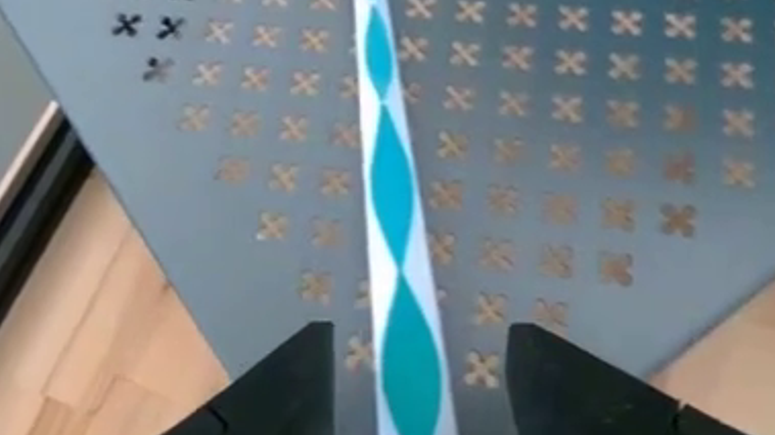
What's the range from the camera to the knife at column 381, row 135?
Answer: 13.0 centimetres.
Q: lateral offset of the knife at column 381, row 135 from the end effector's fingertips.
Answer: 0.7 centimetres to the left.
